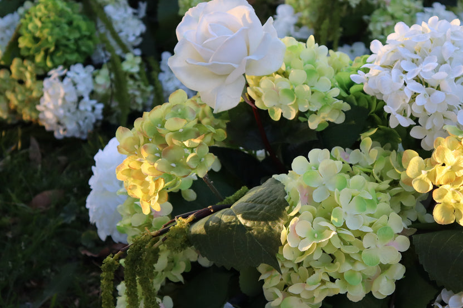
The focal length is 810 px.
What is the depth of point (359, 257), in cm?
70.3
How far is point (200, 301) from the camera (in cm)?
80.8
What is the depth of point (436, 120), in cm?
74.5
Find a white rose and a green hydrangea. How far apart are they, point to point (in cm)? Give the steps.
White rose: at (224, 50), depth ≈ 65.9 cm
Green hydrangea: at (339, 229), depth ≈ 69.7 cm
Offset in the image plane ≈ 17.6 cm
Depth offset = 69.7 - 65.9 = 3.8 cm
Distance = sqrt(offset in the image plane^2 + depth offset^2) = sqrt(17.6^2 + 3.8^2) = 18.0 cm
